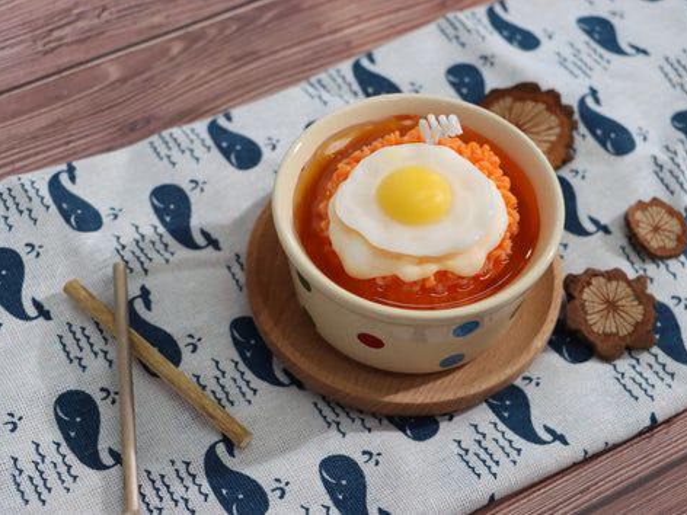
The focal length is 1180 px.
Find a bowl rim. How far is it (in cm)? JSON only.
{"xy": [402, 312], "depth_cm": 37.7}
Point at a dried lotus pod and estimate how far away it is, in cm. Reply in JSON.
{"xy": [610, 312], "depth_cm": 44.4}
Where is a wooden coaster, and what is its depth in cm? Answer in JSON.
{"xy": [379, 381], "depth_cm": 41.7}
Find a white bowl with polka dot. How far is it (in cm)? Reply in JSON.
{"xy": [395, 323], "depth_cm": 38.2}
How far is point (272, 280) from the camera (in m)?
0.44
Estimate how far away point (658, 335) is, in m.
0.45
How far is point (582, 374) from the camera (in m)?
0.44
